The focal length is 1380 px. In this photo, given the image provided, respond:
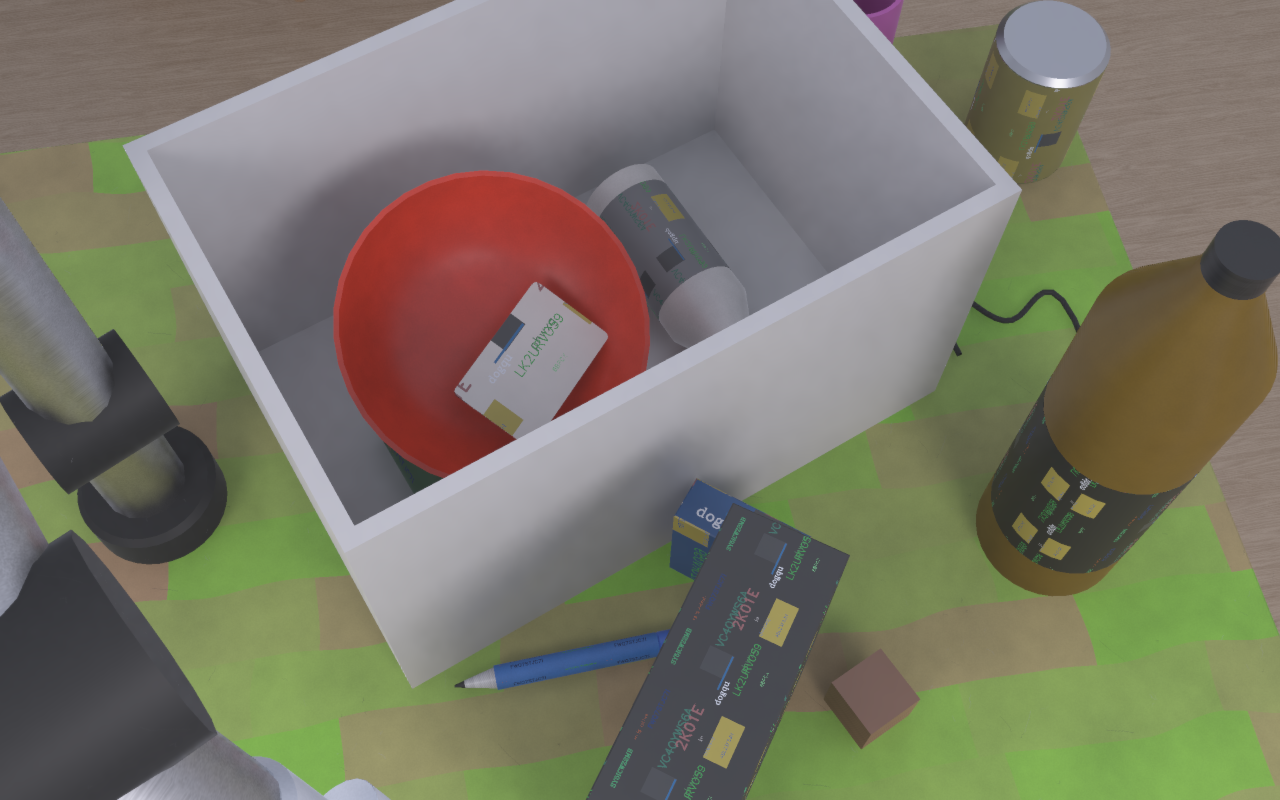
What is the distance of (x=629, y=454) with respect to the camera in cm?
69.7

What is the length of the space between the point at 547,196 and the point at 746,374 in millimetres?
172

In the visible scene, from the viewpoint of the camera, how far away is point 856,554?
0.844 m

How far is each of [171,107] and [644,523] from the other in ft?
5.185

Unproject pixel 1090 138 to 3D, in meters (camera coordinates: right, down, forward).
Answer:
(0.685, -0.398, 2.095)

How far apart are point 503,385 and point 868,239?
0.251 metres

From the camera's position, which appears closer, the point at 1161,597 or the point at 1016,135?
the point at 1161,597

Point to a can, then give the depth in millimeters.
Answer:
[1037,86], 880 millimeters

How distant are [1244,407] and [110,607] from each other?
505 millimetres

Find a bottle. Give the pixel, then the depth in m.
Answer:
(1134, 412), 0.634 m

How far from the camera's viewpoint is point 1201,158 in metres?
2.080

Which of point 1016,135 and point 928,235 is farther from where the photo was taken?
point 1016,135

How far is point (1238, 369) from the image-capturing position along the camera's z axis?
61.0 centimetres

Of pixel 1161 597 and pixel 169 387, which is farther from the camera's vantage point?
pixel 169 387

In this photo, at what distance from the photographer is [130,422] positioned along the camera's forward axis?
721mm

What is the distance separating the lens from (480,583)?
0.727 meters

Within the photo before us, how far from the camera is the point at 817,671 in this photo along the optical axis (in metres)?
0.810

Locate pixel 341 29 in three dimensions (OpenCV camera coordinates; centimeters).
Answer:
(-47.2, -58.5, 217.8)

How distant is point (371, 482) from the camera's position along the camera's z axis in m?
0.859
